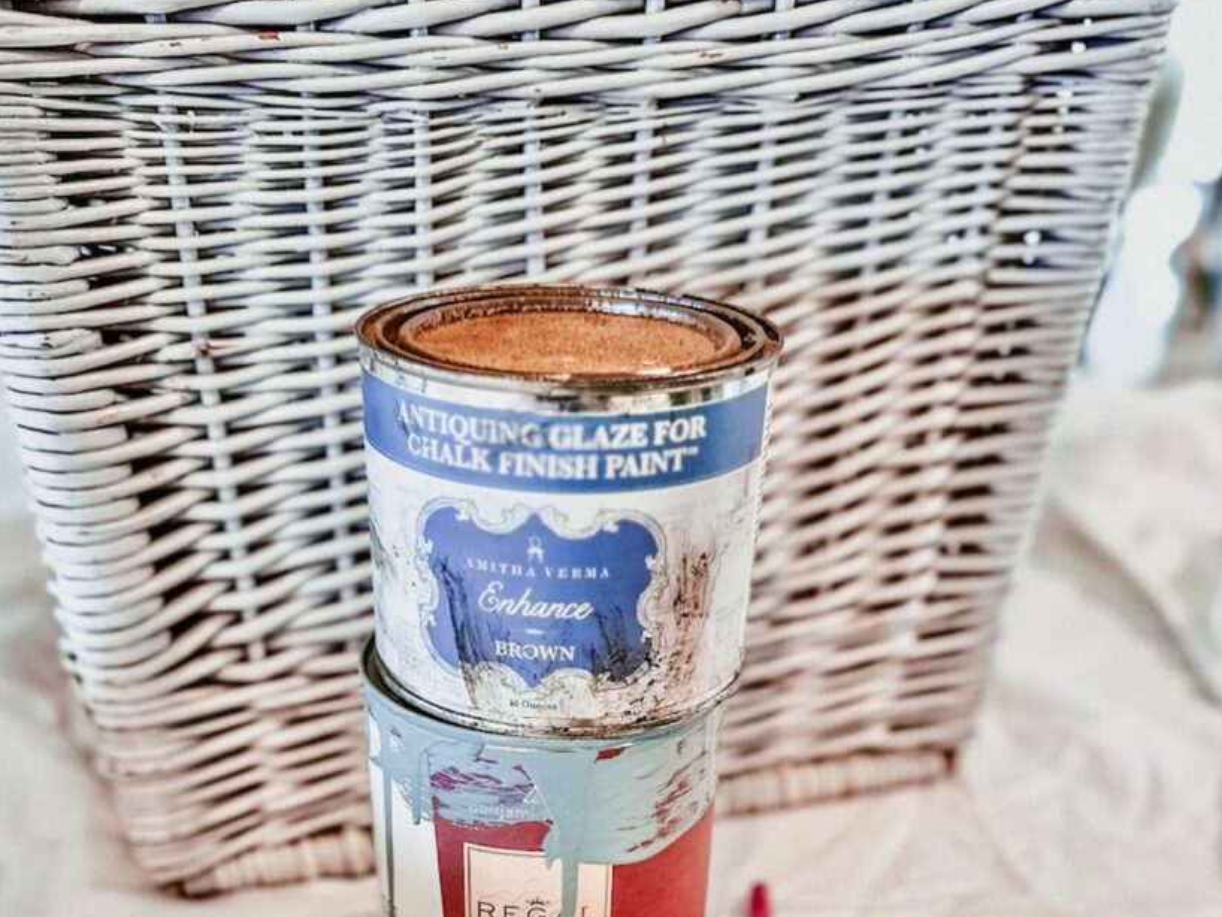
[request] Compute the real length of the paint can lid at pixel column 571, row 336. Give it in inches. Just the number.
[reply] 4.6
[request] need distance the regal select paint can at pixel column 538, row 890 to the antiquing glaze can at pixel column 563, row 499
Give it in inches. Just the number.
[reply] 4.9
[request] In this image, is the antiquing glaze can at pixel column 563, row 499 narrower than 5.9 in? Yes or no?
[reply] yes
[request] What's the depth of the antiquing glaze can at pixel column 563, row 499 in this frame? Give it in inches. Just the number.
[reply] 19.5
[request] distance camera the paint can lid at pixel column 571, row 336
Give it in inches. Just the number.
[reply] 21.3
